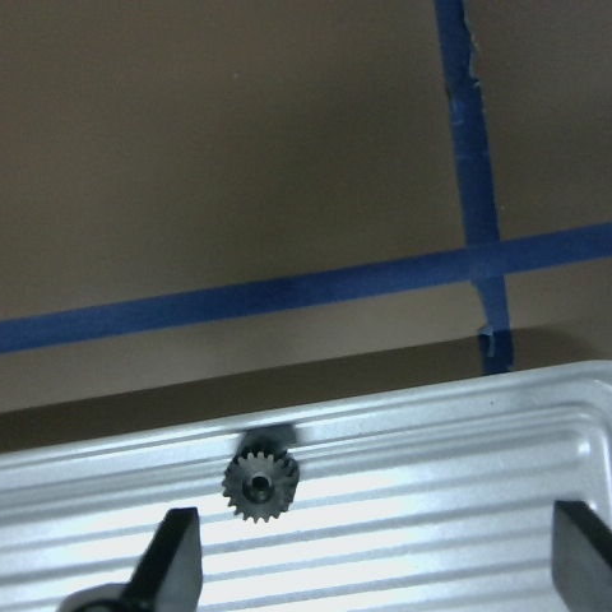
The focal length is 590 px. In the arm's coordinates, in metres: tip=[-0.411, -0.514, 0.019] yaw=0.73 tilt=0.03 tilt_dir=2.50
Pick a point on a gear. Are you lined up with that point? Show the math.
Gear: pixel (259, 483)
Spot straight below the gripper: (367, 486)
Gap right in the image ≈ -0.032 m
Gap up in the image ≈ 0.005 m
Image right, in the arm's axes = (cos(yaw), sin(yaw)) = (cos(0.73), sin(0.73)) = (0.745, 0.667)
Image up, in the arm's axes = (-sin(yaw), cos(yaw)) = (-0.667, 0.745)
Move = gap right · image right + gap up · image up = -0.032 · (0.745, 0.667) + 0.005 · (-0.667, 0.745) = (-0.027, -0.018) m
New position = tip + move = (-0.411, -0.514) + (-0.027, -0.018) = (-0.438, -0.532) m
Length of the move = √((-0.027)² + (-0.018)²) = 0.032 m
Lined up (within 0.02 m)? 0.032 ≥ 0.02, so no
